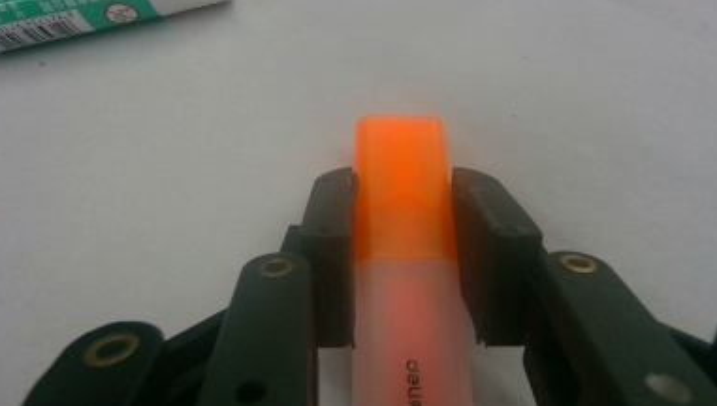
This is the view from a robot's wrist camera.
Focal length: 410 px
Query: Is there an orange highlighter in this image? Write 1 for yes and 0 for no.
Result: 1
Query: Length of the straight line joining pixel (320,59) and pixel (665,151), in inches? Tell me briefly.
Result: Roughly 4.4 inches in a straight line.
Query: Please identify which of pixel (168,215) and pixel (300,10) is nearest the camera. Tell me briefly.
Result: Pixel (168,215) is closer to the camera.
